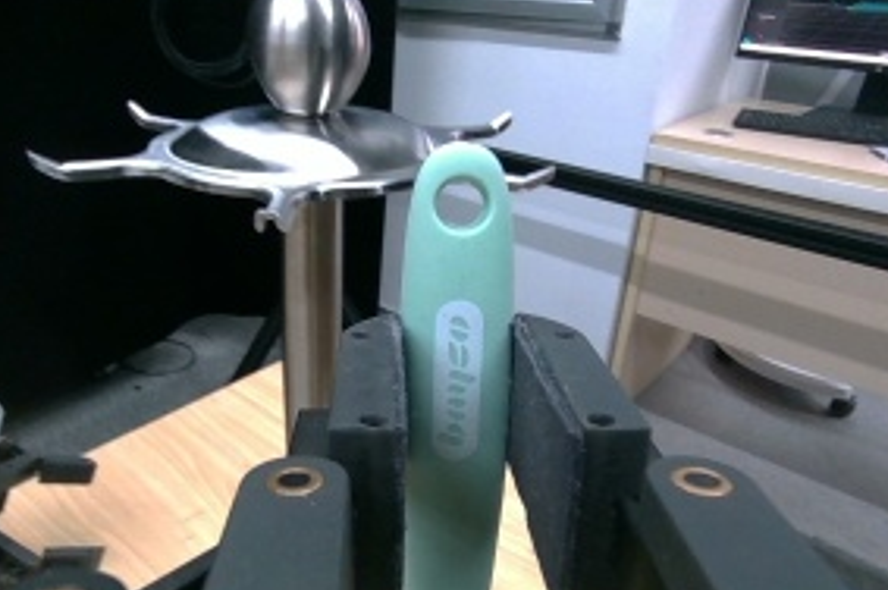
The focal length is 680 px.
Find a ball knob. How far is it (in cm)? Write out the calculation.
Pixel: (309, 39)
Opposite edges: (249, 40), (368, 40)
Size in the image = 368 - 249 = 119 px
Actual size ≈ 2.9 cm
Depth = focal length · actual size / size in the image = 680 · 2.9 / 119 = 16.6 cm
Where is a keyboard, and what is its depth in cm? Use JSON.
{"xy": [845, 127], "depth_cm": 144.0}
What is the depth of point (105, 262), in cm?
171.5
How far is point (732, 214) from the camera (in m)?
1.088
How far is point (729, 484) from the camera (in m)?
0.068
